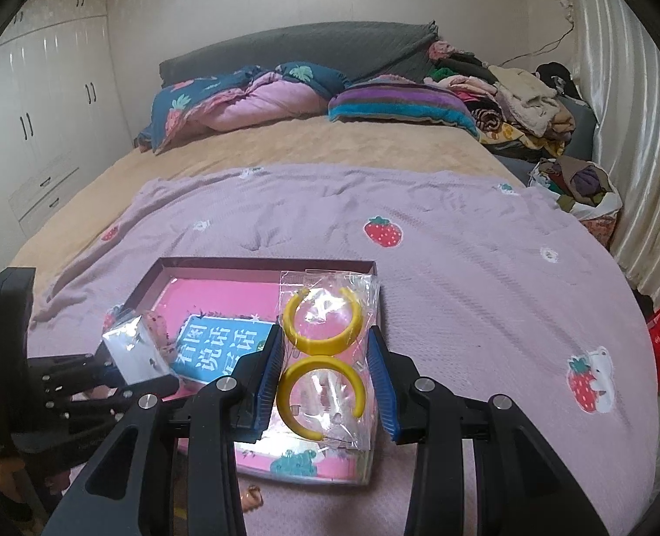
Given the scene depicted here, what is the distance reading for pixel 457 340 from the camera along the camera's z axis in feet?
0.800

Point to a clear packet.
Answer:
(327,351)

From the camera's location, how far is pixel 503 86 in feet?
3.473

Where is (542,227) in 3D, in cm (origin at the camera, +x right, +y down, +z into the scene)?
(38.6, -7.3, 36.9)

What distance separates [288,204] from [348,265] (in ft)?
0.708

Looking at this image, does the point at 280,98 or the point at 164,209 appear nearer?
the point at 164,209

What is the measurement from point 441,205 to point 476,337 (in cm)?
26.6

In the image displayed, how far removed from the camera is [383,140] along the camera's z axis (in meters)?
0.760

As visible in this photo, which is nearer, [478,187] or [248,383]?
[248,383]

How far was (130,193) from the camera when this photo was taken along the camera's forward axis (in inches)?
27.12

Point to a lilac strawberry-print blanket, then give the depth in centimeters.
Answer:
(480, 264), 31.9 centimeters

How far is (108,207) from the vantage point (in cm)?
63.8

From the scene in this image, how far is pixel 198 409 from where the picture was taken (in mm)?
60

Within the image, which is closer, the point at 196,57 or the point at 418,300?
the point at 418,300

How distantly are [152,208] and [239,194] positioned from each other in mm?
217

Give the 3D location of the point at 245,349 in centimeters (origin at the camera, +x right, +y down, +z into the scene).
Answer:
(-8.6, 8.4, 25.7)

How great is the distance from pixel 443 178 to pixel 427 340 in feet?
1.359

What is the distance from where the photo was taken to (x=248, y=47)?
4.554 ft

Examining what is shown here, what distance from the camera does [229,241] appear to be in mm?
395
